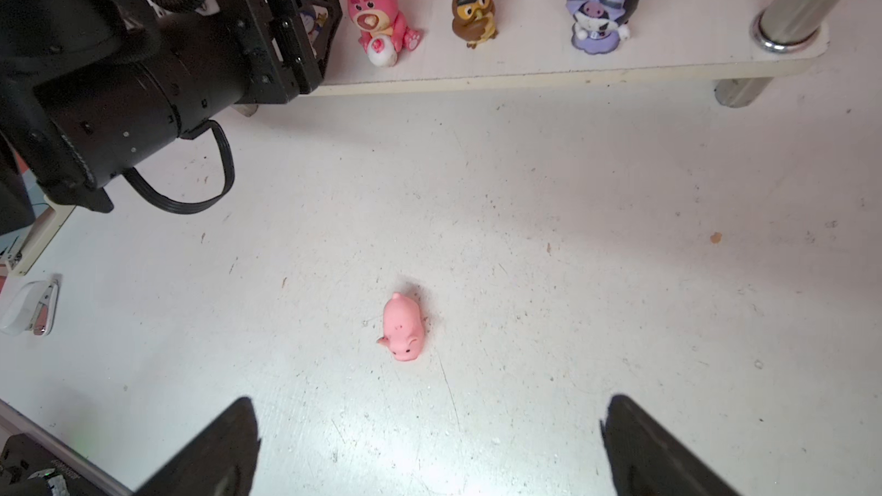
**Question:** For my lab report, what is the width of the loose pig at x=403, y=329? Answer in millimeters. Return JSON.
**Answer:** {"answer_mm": 33}

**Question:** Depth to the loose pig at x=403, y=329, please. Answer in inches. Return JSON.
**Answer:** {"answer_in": 11}

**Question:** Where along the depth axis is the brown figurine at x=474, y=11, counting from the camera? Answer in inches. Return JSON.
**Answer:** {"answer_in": 10}

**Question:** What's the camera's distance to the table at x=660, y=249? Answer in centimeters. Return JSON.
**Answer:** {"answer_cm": 27}

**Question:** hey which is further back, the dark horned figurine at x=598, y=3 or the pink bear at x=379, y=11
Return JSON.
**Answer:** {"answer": "pink bear"}

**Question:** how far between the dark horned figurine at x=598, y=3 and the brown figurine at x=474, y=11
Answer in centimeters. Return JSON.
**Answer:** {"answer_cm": 8}

